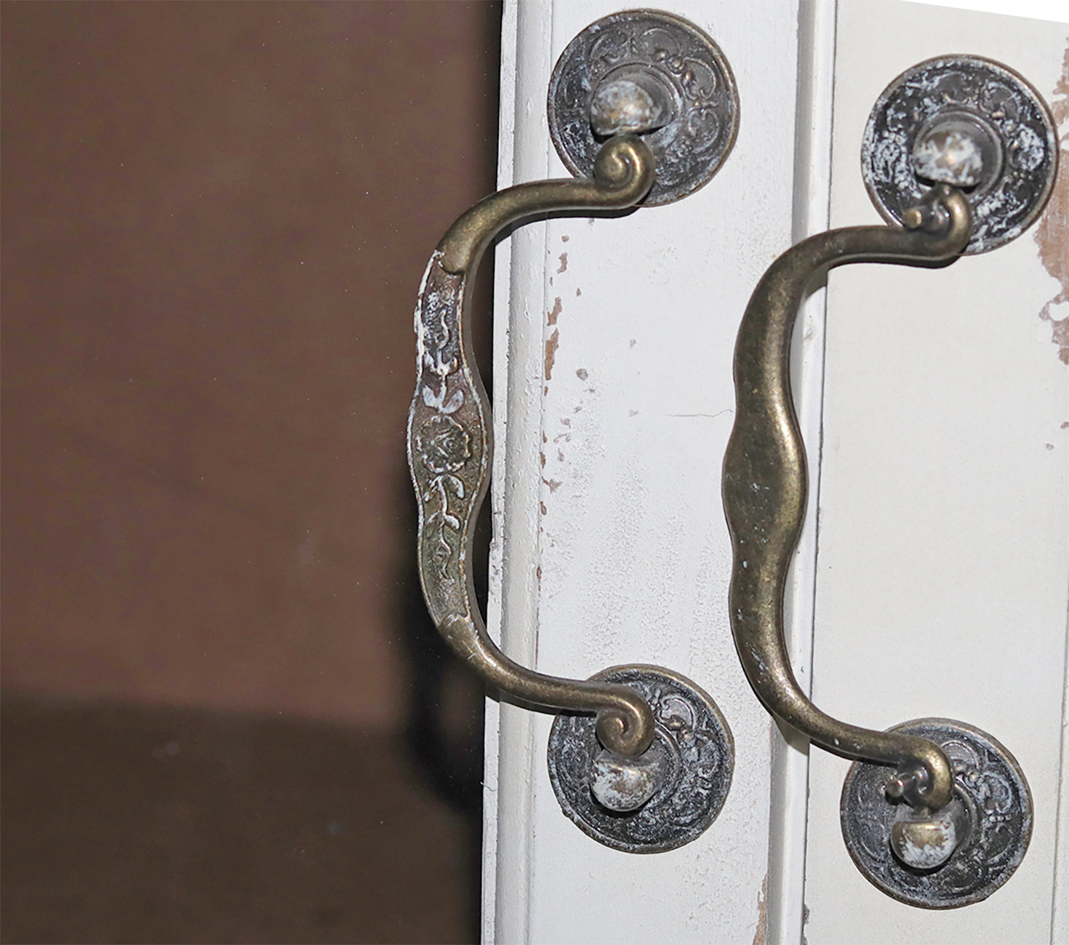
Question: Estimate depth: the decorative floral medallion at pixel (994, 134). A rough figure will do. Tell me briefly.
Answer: That's 245mm.

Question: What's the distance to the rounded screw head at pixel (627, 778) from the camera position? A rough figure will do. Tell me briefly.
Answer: It's about 264mm away.

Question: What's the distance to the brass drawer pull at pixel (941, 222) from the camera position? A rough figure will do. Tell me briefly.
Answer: Close to 241mm.

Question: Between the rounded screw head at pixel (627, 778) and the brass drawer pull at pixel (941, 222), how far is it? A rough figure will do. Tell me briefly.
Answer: ~93mm

